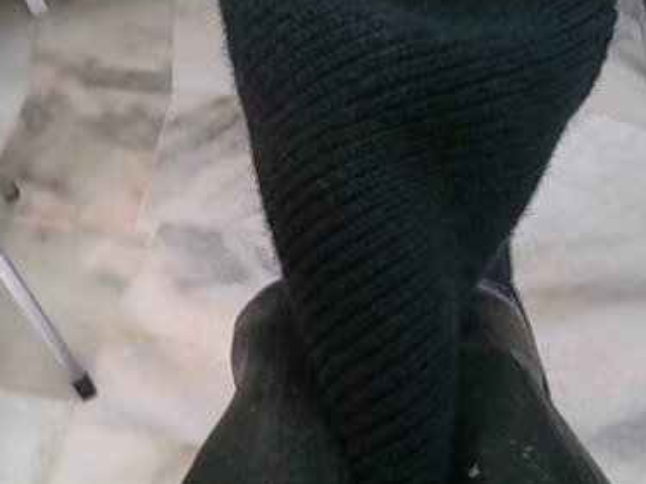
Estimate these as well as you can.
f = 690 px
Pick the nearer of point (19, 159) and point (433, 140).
Point (433, 140)
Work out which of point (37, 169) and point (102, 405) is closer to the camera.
Point (102, 405)
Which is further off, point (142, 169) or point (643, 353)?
Point (142, 169)
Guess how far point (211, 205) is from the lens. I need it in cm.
Around 109.2 centimeters
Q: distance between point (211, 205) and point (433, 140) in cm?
Around 104.8 centimeters
